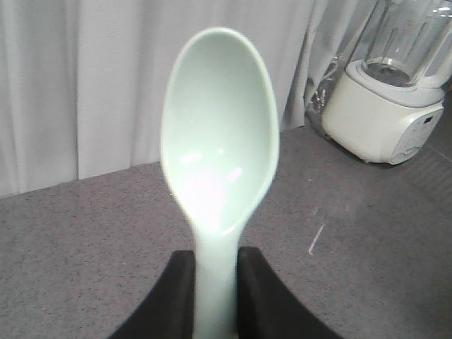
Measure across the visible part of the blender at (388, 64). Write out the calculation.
Real size ≈ 21.0 cm
Endpoints: (355, 48), (444, 92)
Size in pixels = √((444 − 355)² + (92 − 48)²) = 99 px
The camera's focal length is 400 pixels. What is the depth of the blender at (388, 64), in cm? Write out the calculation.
Distance = focal length × real size / size in pixels = 400 × 21.0 / 99 = 84.8 cm
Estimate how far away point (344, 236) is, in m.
0.728
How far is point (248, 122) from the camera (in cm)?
14.1
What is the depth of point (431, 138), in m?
1.054
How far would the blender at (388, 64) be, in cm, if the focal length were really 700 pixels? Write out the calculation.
Distance = focal length × real size / size in pixels = 700 × 21.0 / 99 = 148.5 cm
